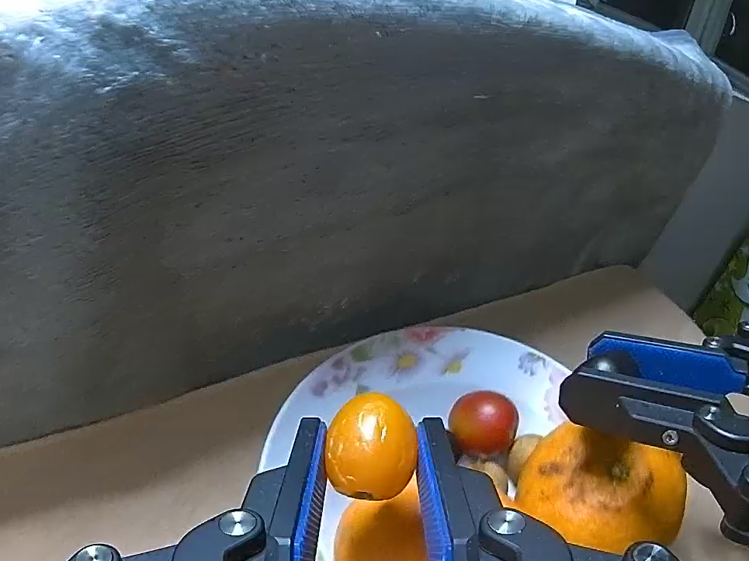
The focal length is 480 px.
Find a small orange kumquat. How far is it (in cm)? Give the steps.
Position in the image: (370, 446)
Endpoints: (325, 446), (417, 446)
Span in the image = 417 - 325 = 92 px
Real span ≈ 2.2 cm
Distance from the camera = focal length × real span / span in the image = 480 × 2.2 / 92 = 11.5 cm
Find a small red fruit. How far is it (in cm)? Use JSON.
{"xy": [484, 420], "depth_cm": 20.6}
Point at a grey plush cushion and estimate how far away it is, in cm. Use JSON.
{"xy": [227, 167], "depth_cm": 13.9}
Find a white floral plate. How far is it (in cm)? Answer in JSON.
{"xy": [421, 368], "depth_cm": 23.1}
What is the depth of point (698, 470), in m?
0.10
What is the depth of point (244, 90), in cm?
12.6
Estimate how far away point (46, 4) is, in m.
0.09
